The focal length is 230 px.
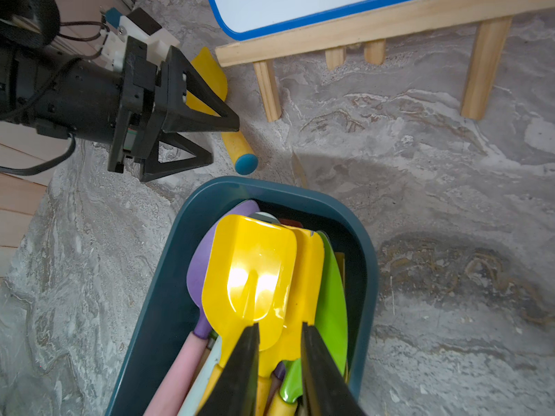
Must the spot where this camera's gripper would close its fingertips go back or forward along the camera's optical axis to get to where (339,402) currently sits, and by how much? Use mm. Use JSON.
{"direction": "back", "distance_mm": 38}

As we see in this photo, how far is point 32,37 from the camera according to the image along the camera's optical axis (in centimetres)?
14.6

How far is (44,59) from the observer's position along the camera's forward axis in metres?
0.156

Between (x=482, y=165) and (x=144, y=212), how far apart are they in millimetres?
373

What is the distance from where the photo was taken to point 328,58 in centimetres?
18.9

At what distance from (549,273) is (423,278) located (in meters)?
0.071

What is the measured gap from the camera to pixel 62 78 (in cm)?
16.3

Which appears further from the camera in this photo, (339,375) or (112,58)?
(112,58)

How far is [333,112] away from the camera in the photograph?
0.240 m

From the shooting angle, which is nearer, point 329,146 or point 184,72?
point 184,72

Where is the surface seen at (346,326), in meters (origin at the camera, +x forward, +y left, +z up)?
(0.144, -0.042, -0.068)

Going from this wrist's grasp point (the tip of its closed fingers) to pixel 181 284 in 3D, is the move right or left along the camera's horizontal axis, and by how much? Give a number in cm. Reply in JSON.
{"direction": "left", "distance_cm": 8.9}

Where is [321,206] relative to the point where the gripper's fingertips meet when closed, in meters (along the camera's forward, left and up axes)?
(0.063, -0.028, 0.050)

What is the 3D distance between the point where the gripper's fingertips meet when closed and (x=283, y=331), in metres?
0.070

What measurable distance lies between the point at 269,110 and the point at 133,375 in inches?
10.04

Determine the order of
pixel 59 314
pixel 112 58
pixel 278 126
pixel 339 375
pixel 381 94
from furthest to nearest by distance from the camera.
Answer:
pixel 59 314
pixel 278 126
pixel 381 94
pixel 112 58
pixel 339 375

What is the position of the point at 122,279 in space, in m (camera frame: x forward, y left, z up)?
(0.310, 0.202, -0.087)

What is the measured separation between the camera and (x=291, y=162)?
0.247 meters

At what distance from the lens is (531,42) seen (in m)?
0.179

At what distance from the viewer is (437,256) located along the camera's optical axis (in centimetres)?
17.3

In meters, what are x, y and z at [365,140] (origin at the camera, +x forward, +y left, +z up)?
(0.218, -0.083, 0.060)

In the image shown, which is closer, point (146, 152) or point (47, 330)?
point (146, 152)

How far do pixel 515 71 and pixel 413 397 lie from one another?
0.242 meters

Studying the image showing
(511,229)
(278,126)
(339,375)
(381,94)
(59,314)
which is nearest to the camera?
(339,375)

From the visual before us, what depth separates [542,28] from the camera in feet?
0.586

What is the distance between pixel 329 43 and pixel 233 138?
0.128 meters

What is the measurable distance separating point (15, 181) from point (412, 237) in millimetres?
729
